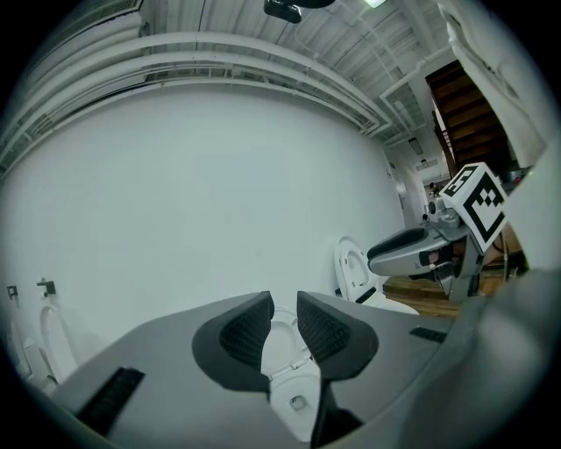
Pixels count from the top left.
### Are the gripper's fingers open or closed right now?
Open

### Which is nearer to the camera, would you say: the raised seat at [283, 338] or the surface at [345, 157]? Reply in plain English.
It's the raised seat at [283, 338].

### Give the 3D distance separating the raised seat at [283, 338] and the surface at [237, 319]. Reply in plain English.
My estimate is 71.0 centimeters.

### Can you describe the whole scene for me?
A wide fisheye view shows a large blank white wall beneath a ceiling with exposed pipes, with white toilets standing in front of it. Dark gripper fingers reach in from the bottom of the view. On the right is another device carrying a cube with black-and-white marker patterns.

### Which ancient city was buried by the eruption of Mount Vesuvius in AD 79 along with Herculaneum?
Pompeii

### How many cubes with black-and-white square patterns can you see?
One

